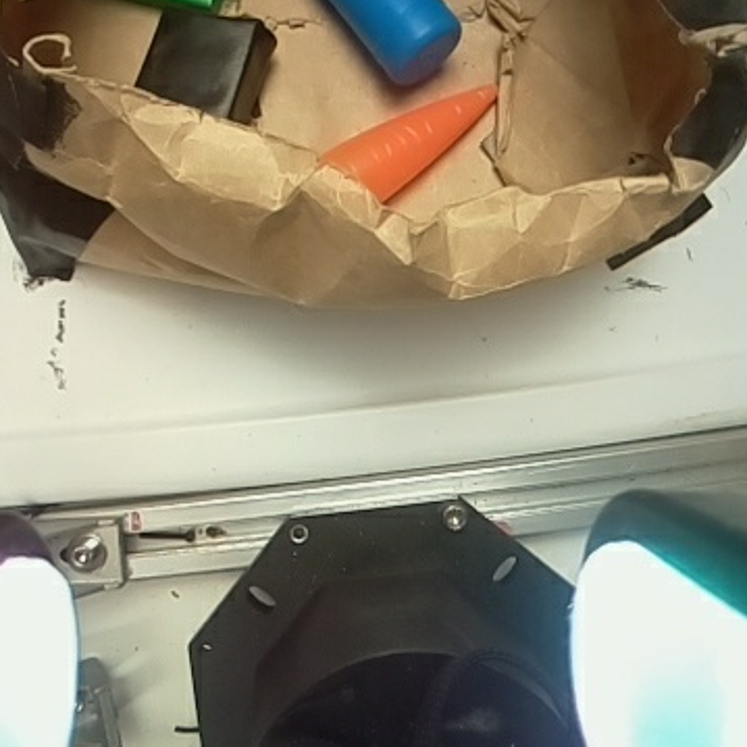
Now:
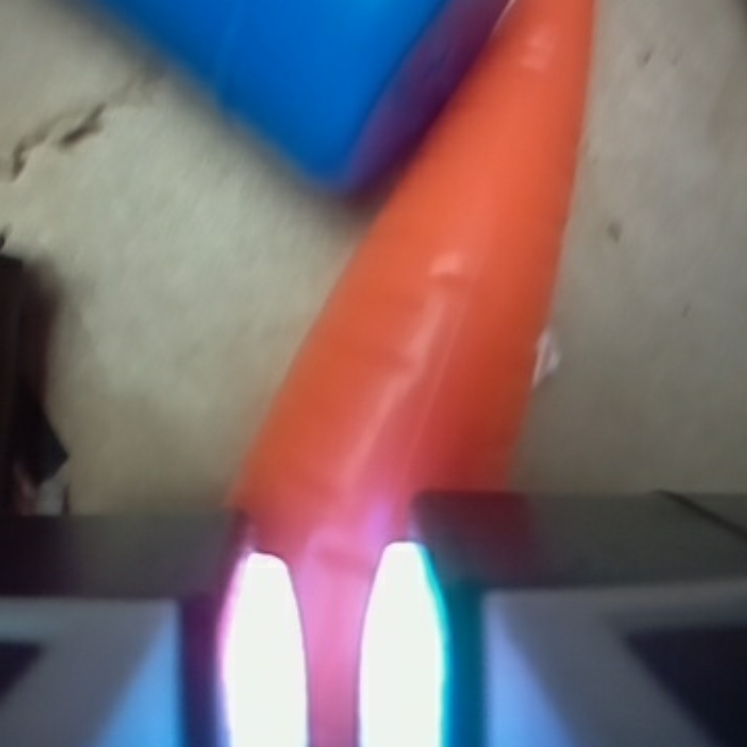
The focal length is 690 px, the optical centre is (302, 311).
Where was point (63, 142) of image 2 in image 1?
[291, 26]
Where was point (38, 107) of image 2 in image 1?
[286, 15]
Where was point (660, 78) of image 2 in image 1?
[467, 71]
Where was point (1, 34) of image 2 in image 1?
out of view
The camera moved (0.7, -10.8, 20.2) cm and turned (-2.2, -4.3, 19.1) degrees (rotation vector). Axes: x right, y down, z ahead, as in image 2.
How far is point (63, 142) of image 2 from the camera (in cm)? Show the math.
Same point in image 1: (291, 26)
Lens distortion: small
Corrected for the turn = (291, 26) rotated by (2.2, 4.3, -19.1) degrees = (244, 7)
Parallax in x = 244 − 63 = 181 px
Pixels from centre = 244 − 302 = -58 px
Depth = (focal length × move right − pixels from centre × move ahead) / parallax = (690 × 0.7 − (-58) × 20.2) / 181 = (483 − (-1171.6)) / 181 = 1654.6 / 181 = 9.1 cm
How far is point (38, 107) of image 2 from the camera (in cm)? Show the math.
Same point in image 1: (286, 15)
Lens distortion: small
Corrected for the turn = (286, 15) rotated by (2.2, 4.3, -19.1) degrees = (235, -2)
Parallax in x = 235 − 38 = 197 px
Pixels from centre = 235 − 302 = -67 px
Depth = (focal length × move right − pixels from centre × move ahead) / parallax = (690 × 0.7 − (-67) × 20.2) / 197 = (483 − (-1353.4)) / 197 = 1836.4 / 197 = 9.3 cm
